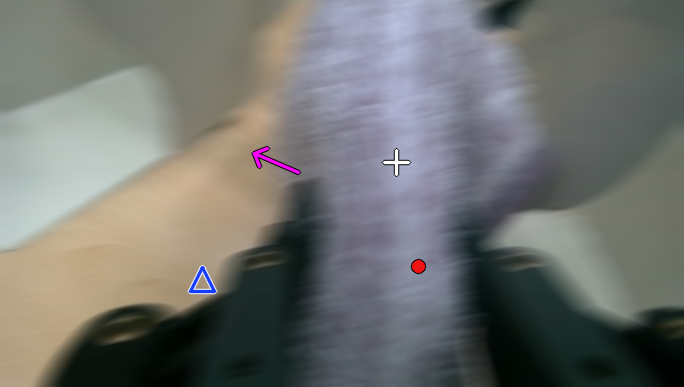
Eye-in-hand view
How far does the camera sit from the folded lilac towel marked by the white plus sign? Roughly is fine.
The depth is 3 inches.

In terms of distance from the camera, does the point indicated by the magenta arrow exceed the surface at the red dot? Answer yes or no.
yes

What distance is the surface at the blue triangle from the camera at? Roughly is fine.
Its depth is about 6 inches.

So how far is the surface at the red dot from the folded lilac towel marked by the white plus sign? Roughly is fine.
Roughly 1 inch in a straight line.

